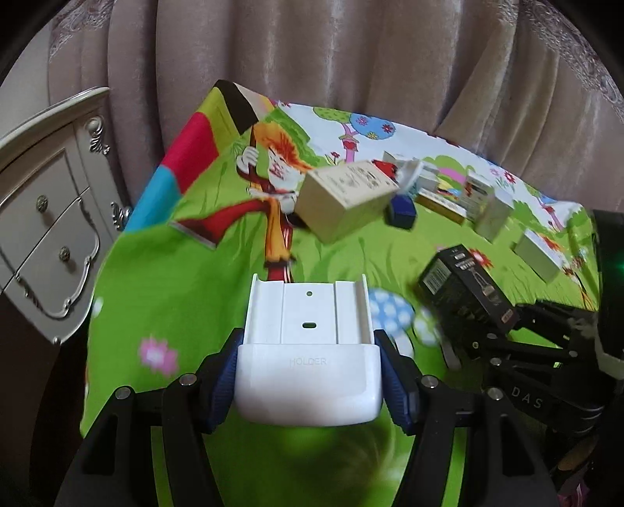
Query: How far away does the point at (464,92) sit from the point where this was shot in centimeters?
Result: 32.4 cm
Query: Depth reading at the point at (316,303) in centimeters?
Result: 13.1 cm
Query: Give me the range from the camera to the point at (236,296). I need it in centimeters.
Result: 16.7 cm
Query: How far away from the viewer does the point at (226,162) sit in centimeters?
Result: 21.6 cm
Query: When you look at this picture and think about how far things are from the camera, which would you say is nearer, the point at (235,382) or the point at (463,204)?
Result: the point at (235,382)
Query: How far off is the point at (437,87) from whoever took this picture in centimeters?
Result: 34.1 cm
